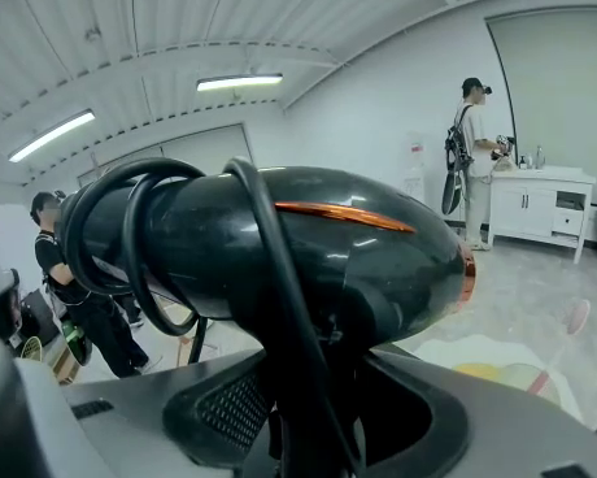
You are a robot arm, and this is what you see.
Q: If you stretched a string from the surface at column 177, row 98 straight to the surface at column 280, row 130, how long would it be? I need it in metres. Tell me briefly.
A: roughly 2.26 m
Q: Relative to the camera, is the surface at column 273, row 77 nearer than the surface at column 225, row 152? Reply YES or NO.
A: YES.
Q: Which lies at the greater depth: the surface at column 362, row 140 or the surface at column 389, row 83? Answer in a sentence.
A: It's the surface at column 362, row 140.
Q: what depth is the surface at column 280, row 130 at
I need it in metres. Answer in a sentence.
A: It's roughly 4.23 m from the lens.
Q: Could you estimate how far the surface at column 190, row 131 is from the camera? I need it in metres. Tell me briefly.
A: Depth: 3.42 m.
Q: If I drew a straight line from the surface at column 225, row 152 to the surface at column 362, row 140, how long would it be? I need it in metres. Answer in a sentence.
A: They're about 2.75 m apart.
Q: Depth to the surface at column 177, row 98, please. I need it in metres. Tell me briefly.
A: Depth: 2.59 m.
